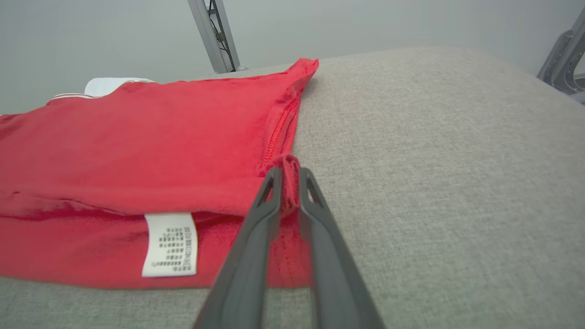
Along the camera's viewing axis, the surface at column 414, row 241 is 5 inches out.
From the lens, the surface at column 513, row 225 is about 5 inches away.
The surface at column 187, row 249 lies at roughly 5 inches from the camera.
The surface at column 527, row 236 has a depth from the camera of 4 inches.
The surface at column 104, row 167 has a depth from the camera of 7 inches.
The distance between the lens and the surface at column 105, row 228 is 5 inches.
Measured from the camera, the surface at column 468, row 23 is 23 inches away.
